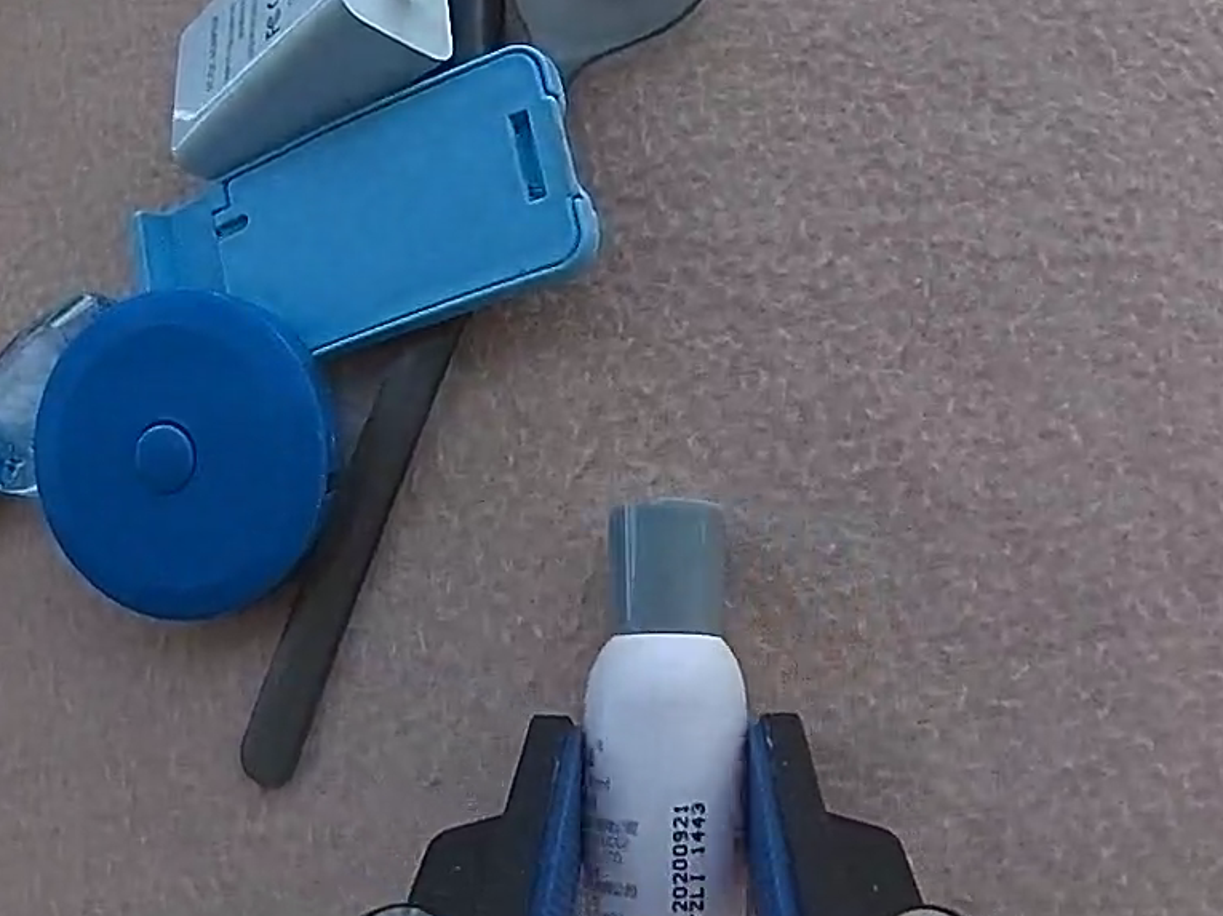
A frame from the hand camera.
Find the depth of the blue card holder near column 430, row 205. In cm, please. 13.6 centimetres
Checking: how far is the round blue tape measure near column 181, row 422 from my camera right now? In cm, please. 13.0 centimetres
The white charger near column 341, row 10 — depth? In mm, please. 121 millimetres
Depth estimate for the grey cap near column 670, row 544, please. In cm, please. 12.3 centimetres
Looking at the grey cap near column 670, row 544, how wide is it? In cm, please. 1.4 centimetres
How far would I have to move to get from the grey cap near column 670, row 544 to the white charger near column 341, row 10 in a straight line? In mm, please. 87 millimetres
